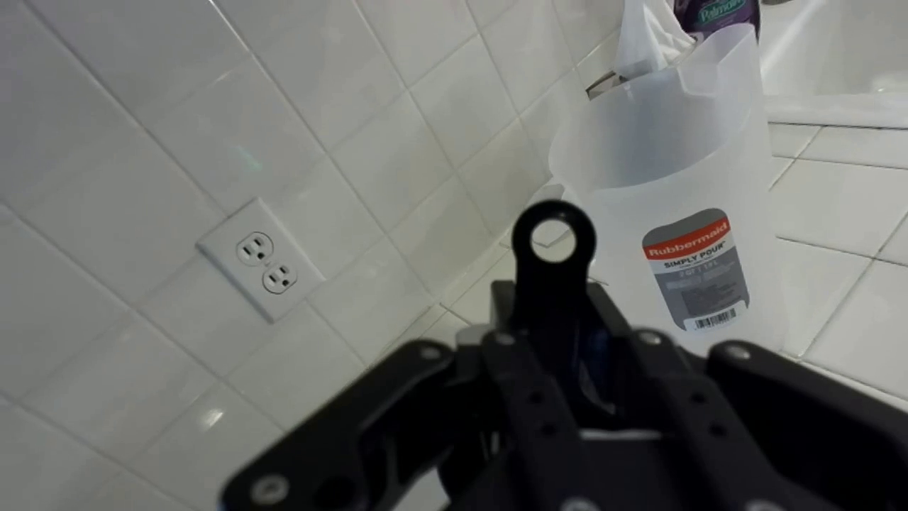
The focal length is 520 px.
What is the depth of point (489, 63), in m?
0.603
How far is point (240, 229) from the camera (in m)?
0.489
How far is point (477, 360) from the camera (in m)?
0.127
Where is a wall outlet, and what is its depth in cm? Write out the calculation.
Position in the image: (261, 260)
Edges: (227, 220), (297, 304)
Size in the image = √((297 - 227)² + (304 - 220)²) = 109 px
True size ≈ 11.2 cm
Distance from the camera = focal length × true size / size in the image = 520 × 11.2 / 109 = 53.4 cm
